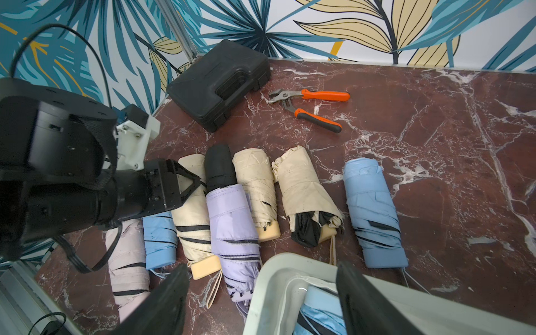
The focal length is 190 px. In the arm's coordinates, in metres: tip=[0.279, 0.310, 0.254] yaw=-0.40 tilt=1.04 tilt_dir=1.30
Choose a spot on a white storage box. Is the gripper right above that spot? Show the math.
White storage box: at (270, 272)
Going straight down, the gripper lands at: (295, 286)
Gap right in the image ≈ -0.014 m
Gap up in the image ≈ 0.008 m
Image right, in the arm's axes = (cos(yaw), sin(yaw)) = (cos(-0.40), sin(-0.40)) = (0.921, -0.389)
Image up, in the arm's axes = (-sin(yaw), cos(yaw)) = (0.389, 0.921)
Move = gap right · image right + gap up · image up = -0.014 · (0.921, -0.389) + 0.008 · (0.389, 0.921) = (-0.010, 0.013) m
Goal = tip + move = (0.279, 0.310) + (-0.010, 0.013) = (0.269, 0.323) m
Distance to move = √((-0.010)² + 0.013²) = 0.016 m
Lined up (within 0.02 m)? 0.016 < 0.02, so yes
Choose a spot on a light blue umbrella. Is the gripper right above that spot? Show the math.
Light blue umbrella: at (322, 316)
Going straight down, the gripper lands at: (295, 286)
Gap right in the image ≈ 0.033 m
Gap up in the image ≈ -0.031 m
Image right, in the arm's axes = (cos(yaw), sin(yaw)) = (cos(-0.40), sin(-0.40)) = (0.921, -0.389)
Image up, in the arm's axes = (-sin(yaw), cos(yaw)) = (0.389, 0.921)
Move = gap right · image right + gap up · image up = 0.033 · (0.921, -0.389) + (-0.031) · (0.389, 0.921) = (0.018, -0.041) m
Goal = tip + move = (0.279, 0.310) + (0.018, -0.041) = (0.297, 0.269) m
Distance to move = √(0.018² + (-0.041)²) = 0.045 m
Lined up (within 0.02 m)? 0.045 ≥ 0.02, so no
